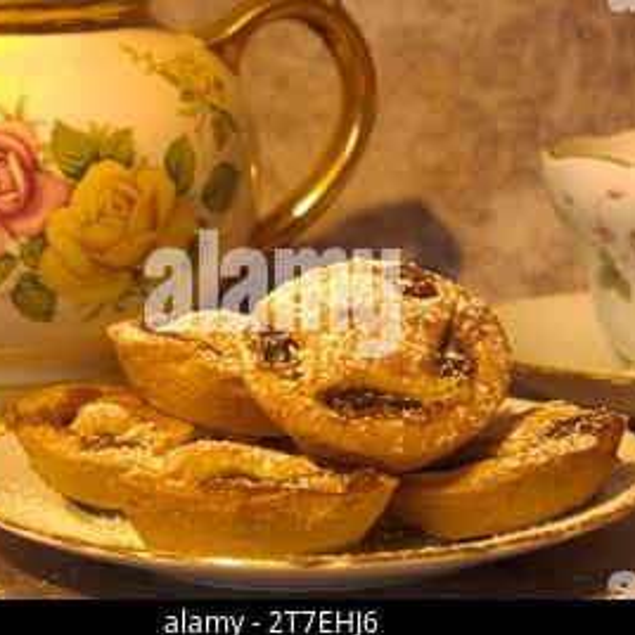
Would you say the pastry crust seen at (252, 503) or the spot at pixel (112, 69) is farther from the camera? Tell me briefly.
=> The spot at pixel (112, 69) is further.
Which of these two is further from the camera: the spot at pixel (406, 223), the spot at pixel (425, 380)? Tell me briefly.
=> The spot at pixel (406, 223) is the farther one.
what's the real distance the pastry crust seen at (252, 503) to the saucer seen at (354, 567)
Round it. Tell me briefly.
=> Around 1 inch, point to point.
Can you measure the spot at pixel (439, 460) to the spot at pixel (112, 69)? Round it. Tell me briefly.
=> Roughly 7 inches in a straight line.
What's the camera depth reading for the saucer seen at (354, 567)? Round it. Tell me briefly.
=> 28 inches or so.
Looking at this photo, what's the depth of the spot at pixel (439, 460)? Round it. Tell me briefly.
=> Its depth is about 30 inches.
